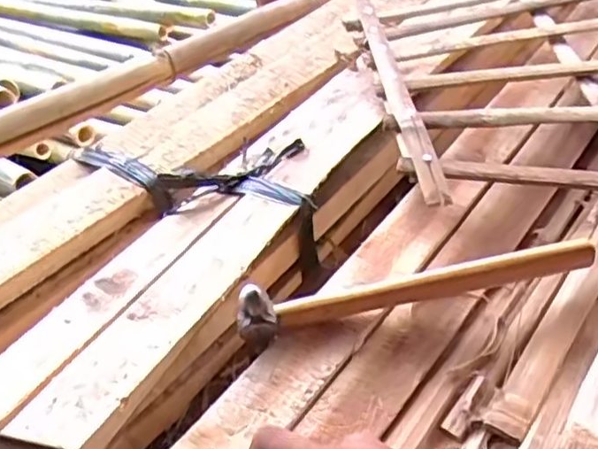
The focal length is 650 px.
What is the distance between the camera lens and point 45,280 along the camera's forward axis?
1.729 ft

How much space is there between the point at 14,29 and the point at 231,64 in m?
1.605

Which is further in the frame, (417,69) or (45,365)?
(417,69)

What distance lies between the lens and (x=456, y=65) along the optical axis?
695 mm

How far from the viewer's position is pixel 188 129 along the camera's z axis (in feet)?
2.082

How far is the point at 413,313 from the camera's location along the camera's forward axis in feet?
1.606

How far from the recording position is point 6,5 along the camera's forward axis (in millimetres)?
2021

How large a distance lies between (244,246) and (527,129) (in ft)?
0.938

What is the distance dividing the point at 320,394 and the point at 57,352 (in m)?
0.183

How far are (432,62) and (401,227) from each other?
222 mm

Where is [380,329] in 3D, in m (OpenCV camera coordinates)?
(0.061, 0.077, 0.479)

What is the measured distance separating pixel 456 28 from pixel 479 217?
9.45 inches

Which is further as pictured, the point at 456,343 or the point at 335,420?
the point at 456,343

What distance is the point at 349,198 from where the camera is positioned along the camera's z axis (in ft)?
1.986

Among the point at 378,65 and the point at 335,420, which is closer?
the point at 335,420

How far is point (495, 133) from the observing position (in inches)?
23.99

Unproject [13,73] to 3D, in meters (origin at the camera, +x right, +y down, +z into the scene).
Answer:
(-0.736, -0.388, 1.684)

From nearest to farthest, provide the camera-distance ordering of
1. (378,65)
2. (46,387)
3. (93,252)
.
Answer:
1. (46,387)
2. (93,252)
3. (378,65)

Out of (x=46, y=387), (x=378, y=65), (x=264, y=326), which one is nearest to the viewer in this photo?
(x=46, y=387)

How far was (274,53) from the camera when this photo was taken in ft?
2.479

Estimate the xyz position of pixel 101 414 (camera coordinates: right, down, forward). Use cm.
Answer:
(-12.4, 11.8, 40.5)

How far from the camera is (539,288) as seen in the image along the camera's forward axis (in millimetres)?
504

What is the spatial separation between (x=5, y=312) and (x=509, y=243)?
411mm
